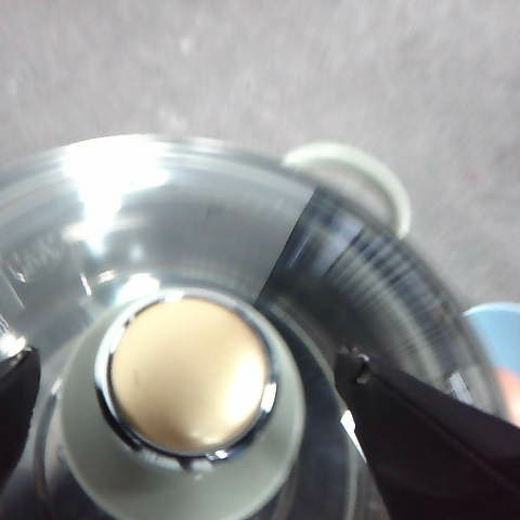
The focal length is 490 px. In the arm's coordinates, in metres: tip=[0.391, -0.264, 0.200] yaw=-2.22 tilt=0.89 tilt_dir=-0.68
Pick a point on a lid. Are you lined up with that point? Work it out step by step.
Lid: pixel (89, 228)
Going straight down, the gripper lands at: (189, 360)
Gap right in the image ~ -0.043 m
Gap up in the image ~ 0.078 m
Image right, in the arm's axes = (cos(yaw), sin(yaw)) = (cos(-2.22), sin(-2.22)) = (-0.605, -0.797)
Image up, in the arm's axes = (-sin(yaw), cos(yaw)) = (0.797, -0.605)
Move = gap right * image right + gap up * image up = -0.043 * (-0.605, -0.797) + 0.078 * (0.797, -0.605) = (0.088, -0.013) m
Target = tip + move = (0.391, -0.264) + (0.088, -0.013) = (0.479, -0.277) m
Length of the move = sqrt(0.088**2 + (-0.013)**2) = 0.089 m
Lined up (within 0.02 m)? 0.089 >= 0.02, so no
